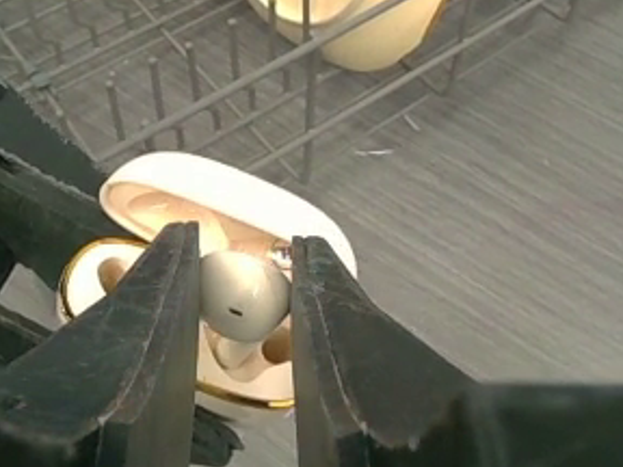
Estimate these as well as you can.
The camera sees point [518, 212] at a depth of 544 mm.
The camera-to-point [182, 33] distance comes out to 571 mm.
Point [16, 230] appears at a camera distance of 191 mm.
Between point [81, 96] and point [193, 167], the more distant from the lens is point [81, 96].
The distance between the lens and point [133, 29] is 565 mm.
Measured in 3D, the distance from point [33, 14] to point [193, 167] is 455 mm.
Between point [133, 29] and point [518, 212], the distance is 283 mm.
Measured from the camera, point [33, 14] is 560 mm away.
